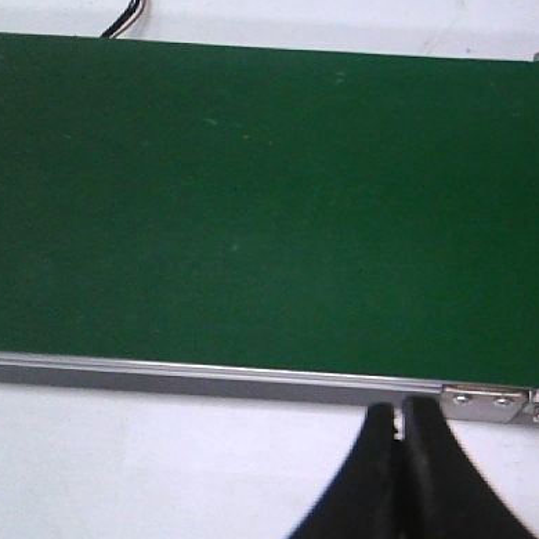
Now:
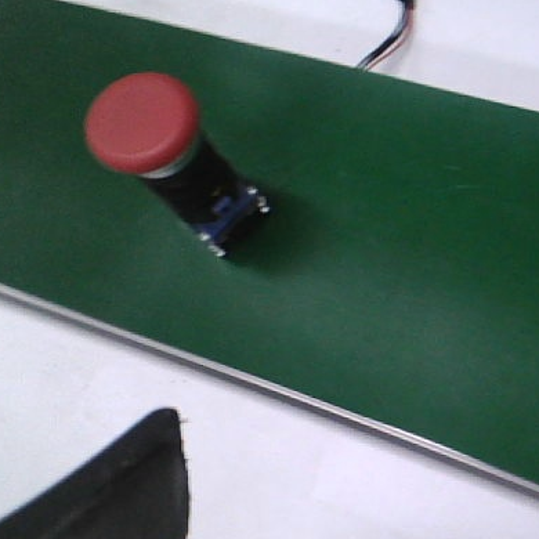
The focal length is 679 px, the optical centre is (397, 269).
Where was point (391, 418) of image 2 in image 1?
[161, 357]
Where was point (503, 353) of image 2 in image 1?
[260, 272]
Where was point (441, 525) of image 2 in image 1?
[256, 458]
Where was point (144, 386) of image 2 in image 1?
out of view
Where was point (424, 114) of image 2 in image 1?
[149, 69]
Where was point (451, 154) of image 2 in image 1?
[181, 101]
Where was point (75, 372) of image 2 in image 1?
out of view
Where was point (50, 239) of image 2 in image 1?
out of view
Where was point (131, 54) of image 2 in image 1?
out of view
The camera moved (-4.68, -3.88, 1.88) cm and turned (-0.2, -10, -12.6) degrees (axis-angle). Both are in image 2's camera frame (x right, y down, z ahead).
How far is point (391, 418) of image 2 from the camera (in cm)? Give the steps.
In image 1: (161, 357)
Lens distortion: small
Without the rotation = (161, 357) rotated by (0.2, 10, 12.6) degrees = (274, 312)
Disparity in x = 274 - 391 = -117 px
Pixels from centre = 274 - 397 = -123 px
Depth = (focal length * move right - pixels from centre * move ahead) / disparity = (679 * (-4.68) - (-123) * 1.88) / (-117) = (-3177.72 - (-231.24)) / (-117) = -2946.48 / (-117) = 25.2 cm
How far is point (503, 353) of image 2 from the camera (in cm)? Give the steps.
In image 1: (260, 272)
Lens distortion: small
Without the rotation = (260, 272) rotated by (0.2, 10, 12.6) degrees = (382, 253)
Disparity in x = 382 - 503 = -121 px
Pixels from centre = 382 - 397 = -15 px
Depth = (focal length * move right - pixels from centre * move ahead) / disparity = (679 * (-4.68) - (-15) * 1.88) / (-121) = (-3177.72 - (-28.2)) / (-121) = -3149.52 / (-121) = 26.0 cm
